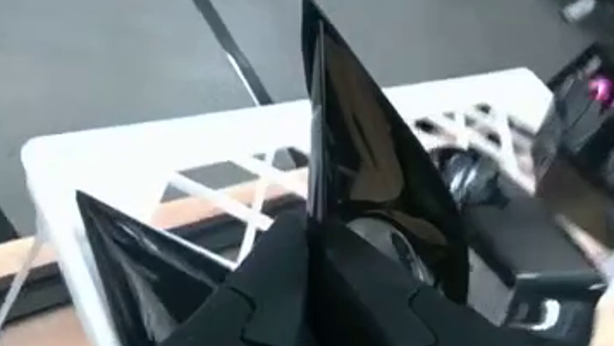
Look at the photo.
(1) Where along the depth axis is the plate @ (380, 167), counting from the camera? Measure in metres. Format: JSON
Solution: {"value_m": 0.111}
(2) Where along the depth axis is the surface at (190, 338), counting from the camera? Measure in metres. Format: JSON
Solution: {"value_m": 0.061}
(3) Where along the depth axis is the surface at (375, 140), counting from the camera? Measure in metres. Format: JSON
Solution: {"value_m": 0.109}
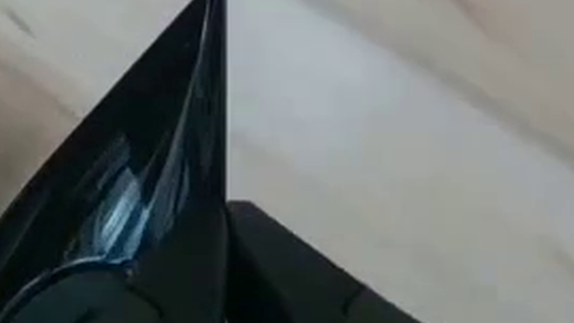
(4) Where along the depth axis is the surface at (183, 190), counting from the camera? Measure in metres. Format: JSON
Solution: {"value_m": 0.108}
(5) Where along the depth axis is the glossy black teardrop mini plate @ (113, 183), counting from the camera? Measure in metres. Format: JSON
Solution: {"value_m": 0.108}
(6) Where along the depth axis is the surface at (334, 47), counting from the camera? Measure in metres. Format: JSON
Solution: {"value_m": 0.229}
